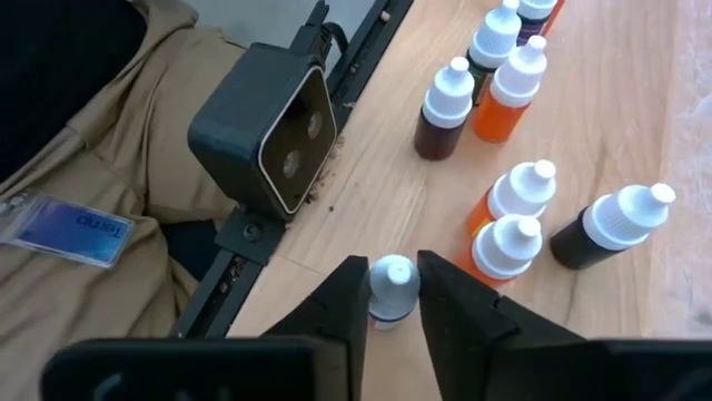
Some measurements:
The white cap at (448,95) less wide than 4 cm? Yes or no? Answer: Yes.
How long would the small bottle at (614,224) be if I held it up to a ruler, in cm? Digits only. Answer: 4.7
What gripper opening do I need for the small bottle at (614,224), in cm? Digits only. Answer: 1.7
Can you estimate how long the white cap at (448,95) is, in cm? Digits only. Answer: 2.5
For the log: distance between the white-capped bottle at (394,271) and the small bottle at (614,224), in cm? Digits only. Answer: 7.1
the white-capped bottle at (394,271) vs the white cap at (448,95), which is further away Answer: white cap
